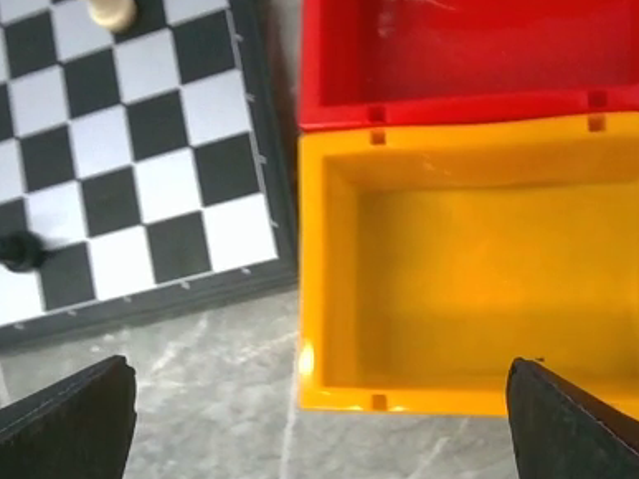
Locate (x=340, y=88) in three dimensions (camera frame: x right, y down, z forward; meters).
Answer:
(0.011, -0.073, 0.321)

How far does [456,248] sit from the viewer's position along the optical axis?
1.115ft

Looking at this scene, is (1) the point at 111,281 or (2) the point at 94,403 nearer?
(2) the point at 94,403

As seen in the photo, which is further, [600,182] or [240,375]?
[240,375]

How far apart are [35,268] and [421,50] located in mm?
252

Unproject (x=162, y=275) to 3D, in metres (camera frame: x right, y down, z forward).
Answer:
(-0.086, 0.020, 0.360)

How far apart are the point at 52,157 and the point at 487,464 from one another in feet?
0.982

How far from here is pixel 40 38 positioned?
0.403 m

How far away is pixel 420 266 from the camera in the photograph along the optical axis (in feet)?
1.126

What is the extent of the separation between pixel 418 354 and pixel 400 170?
97 mm

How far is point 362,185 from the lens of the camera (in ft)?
1.110

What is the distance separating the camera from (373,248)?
34.9cm

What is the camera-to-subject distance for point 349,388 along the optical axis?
0.266 m

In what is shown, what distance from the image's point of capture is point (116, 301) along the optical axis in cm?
36.6

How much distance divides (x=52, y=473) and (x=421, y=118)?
212 mm

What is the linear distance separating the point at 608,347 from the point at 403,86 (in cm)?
17.4

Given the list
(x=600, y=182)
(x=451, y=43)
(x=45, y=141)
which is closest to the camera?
(x=600, y=182)

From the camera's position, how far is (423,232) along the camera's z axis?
345mm

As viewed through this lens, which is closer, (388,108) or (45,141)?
(388,108)

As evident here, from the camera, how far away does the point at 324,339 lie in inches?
10.88

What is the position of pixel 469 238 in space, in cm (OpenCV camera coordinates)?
(7.9, 0.0, 33.9)

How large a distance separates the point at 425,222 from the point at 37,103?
0.240 meters

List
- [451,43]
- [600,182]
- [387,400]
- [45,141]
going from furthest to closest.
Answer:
[45,141] > [451,43] > [600,182] > [387,400]
